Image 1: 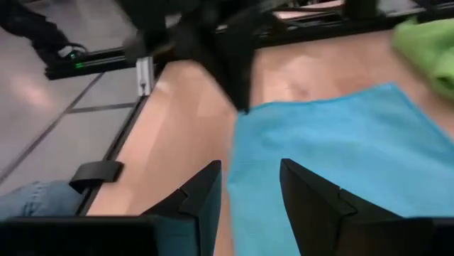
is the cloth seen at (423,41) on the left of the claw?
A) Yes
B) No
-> B
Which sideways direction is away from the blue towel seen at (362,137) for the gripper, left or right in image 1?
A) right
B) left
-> B
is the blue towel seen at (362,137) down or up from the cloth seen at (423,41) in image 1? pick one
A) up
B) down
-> B
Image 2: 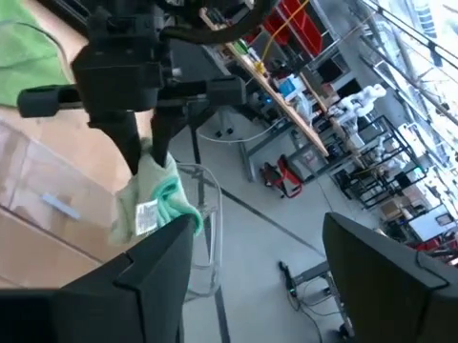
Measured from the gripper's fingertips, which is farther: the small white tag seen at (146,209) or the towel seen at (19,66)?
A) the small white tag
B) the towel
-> B
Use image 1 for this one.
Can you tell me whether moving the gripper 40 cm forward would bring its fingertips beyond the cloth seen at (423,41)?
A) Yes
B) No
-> A
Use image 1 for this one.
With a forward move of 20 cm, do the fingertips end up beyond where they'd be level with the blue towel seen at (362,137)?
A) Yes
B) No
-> A
